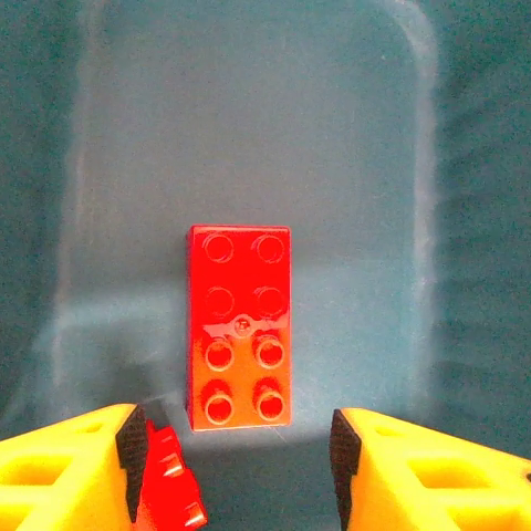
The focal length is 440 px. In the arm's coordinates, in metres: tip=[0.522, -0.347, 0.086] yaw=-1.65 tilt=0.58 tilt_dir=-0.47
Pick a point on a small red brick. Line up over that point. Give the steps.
Small red brick: pixel (166, 481)
Spot straight below the gripper: (207, 392)
Gap right in the image ≈ -0.012 m
Gap up in the image ≈ -0.023 m
Image right, in the arm's axes = (cos(yaw), sin(yaw)) = (cos(-1.65), sin(-1.65)) = (-0.079, -0.997)
Image up, in the arm's axes = (-sin(yaw), cos(yaw)) = (0.997, -0.079)
Move = gap right · image right + gap up · image up = -0.012 · (-0.079, -0.997) + (-0.023) · (0.997, -0.079) = (-0.022, 0.014) m
Target = tip + move = (0.522, -0.347) + (-0.022, 0.014) = (0.500, -0.333) m
Distance to move = √((-0.022)² + 0.014²) = 0.026 m
Already lined up (within 0.02 m)? 0.026 ≥ 0.02, so no
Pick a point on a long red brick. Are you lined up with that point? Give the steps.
Long red brick: pixel (240, 326)
Spot straight below the gripper: (207, 392)
Gap right in the image ≈ 0.009 m
Gap up in the image ≈ 0.020 m
Image right, in the arm's axes = (cos(yaw), sin(yaw)) = (cos(-1.65), sin(-1.65)) = (-0.079, -0.997)
Image up, in the arm's axes = (-sin(yaw), cos(yaw)) = (0.997, -0.079)
Move = gap right · image right + gap up · image up = 0.009 · (-0.079, -0.997) + 0.020 · (0.997, -0.079) = (0.019, -0.011) m
Target = tip + move = (0.522, -0.347) + (0.019, -0.011) = (0.541, -0.358) m
Distance to move = √(0.019² + (-0.011)²) = 0.022 m
Lined up (within 0.02 m)? 0.022 ≥ 0.02, so no
